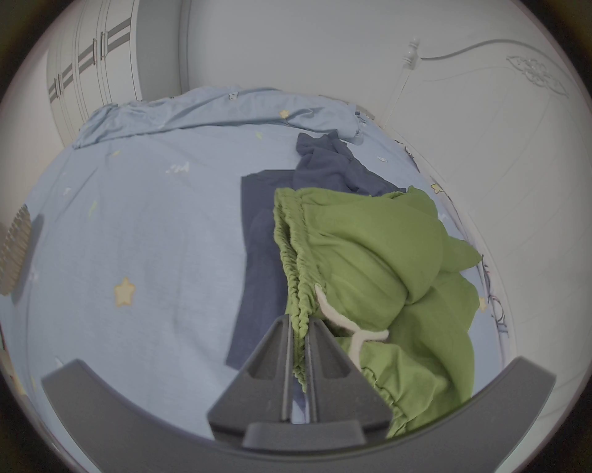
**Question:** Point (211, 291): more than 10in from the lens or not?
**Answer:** no

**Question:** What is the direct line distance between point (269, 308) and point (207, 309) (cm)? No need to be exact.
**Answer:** ~7cm

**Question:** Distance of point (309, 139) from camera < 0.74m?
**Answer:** yes

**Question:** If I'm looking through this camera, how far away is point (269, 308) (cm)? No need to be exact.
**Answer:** ~15cm

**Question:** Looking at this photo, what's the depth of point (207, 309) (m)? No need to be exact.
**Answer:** ~0.15m

